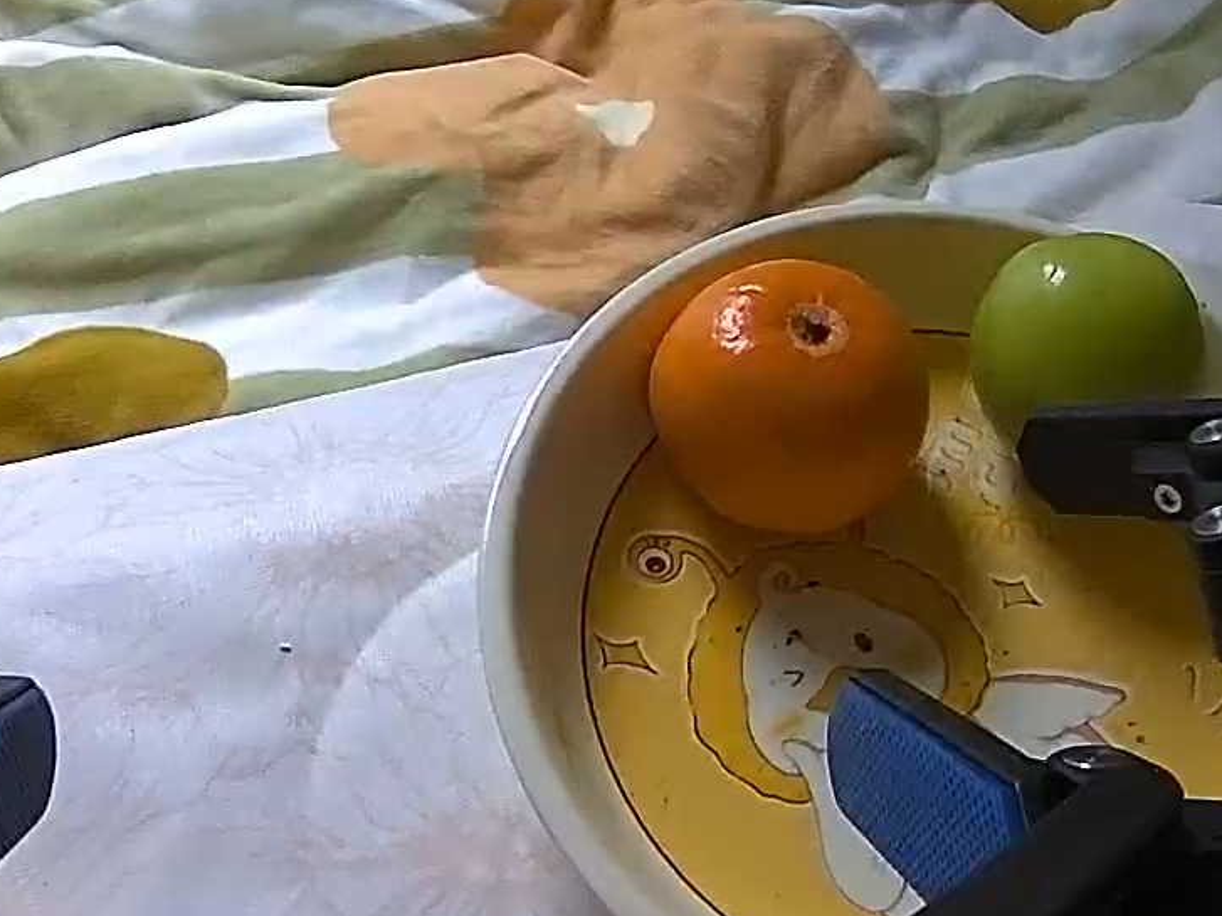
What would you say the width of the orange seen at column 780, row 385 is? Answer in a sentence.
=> Width-wise, the orange seen at column 780, row 385 comes in at 0.06 meters.
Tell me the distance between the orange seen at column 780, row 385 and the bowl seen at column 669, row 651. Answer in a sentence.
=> distance from the orange seen at column 780, row 385 to the bowl seen at column 669, row 651 is roughly 0.06 meters
